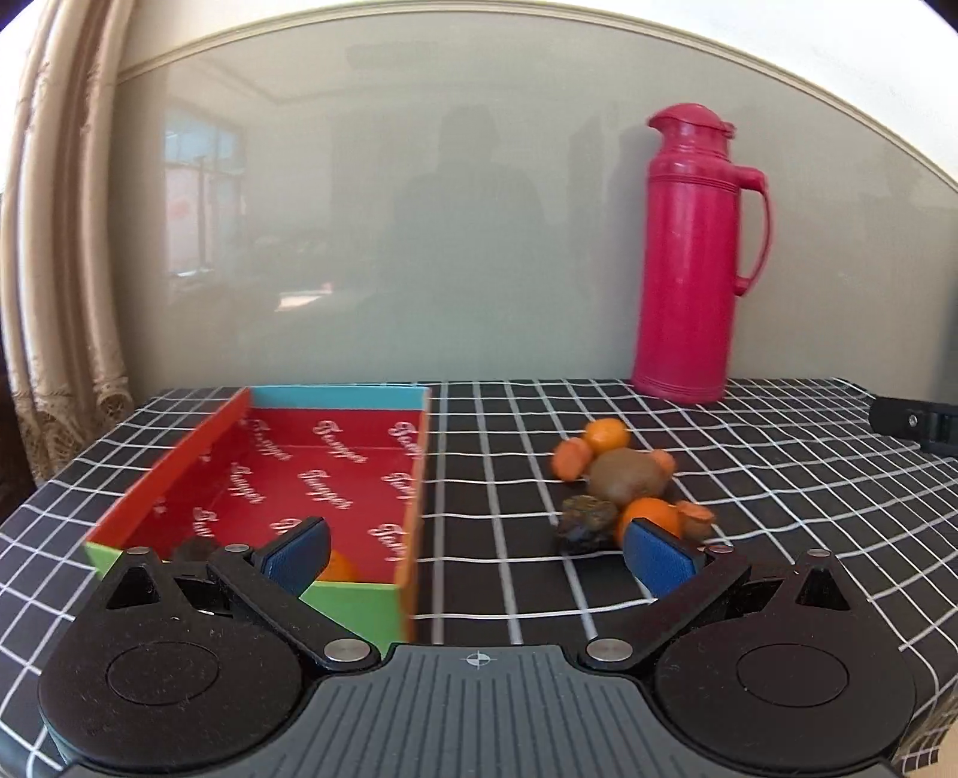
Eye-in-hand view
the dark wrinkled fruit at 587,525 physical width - 3.5 cm
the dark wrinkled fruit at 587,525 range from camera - 25.2 cm
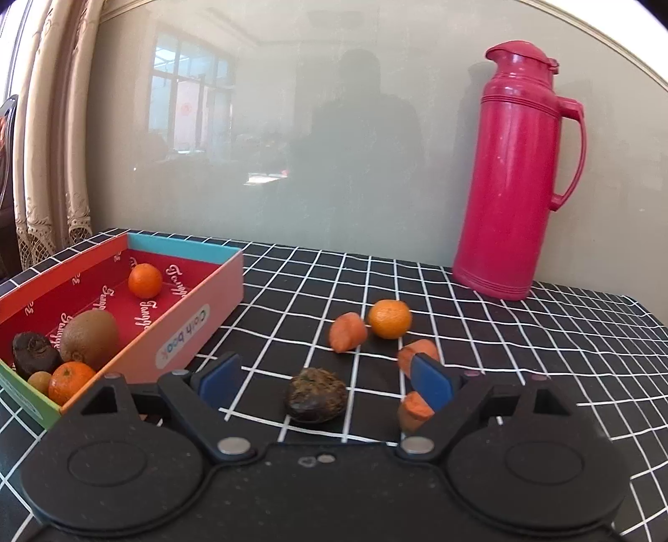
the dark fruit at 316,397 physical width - 3.9 cm
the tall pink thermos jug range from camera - 35.3 cm
